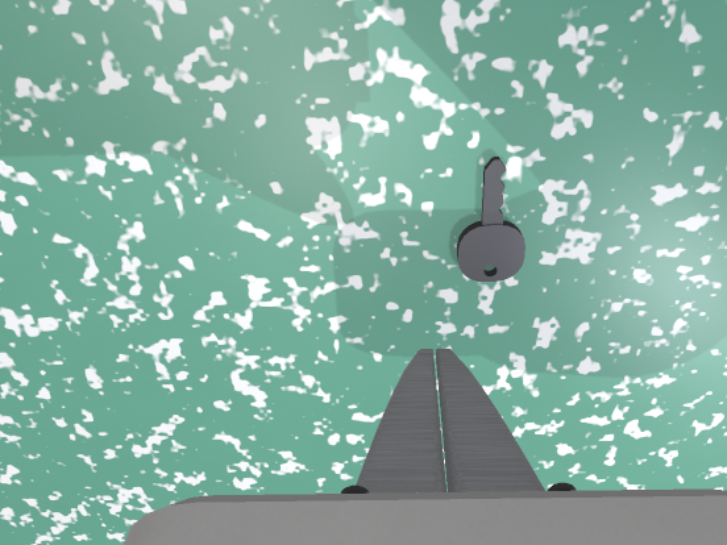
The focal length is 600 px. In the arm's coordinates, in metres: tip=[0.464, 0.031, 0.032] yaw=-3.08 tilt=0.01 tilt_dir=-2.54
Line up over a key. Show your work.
Key: pixel (491, 234)
Where the gripper would land: (426, 283)
Gap right in the picture ≈ 0.018 m
Gap up in the picture ≈ 0.019 m
Picture right, in the arm's axes = (cos(yaw), sin(yaw)) = (cos(-3.08), sin(-3.08)) = (-0.998, -0.062)
Picture up, in the arm's axes = (-sin(yaw), cos(yaw)) = (0.062, -0.998)
Move = gap right × picture right + gap up × picture up = 0.018 × (-0.998, -0.062) + 0.019 × (0.062, -0.998) = (-0.017, -0.020) m
Target = tip + move = (0.464, 0.031) + (-0.017, -0.020) = (0.447, 0.011) m
Length of the move = √((-0.017)² + (-0.020)²) = 0.026 m
Lined up to begin with (within 0.02 m)? 0.026 ≥ 0.02, so no
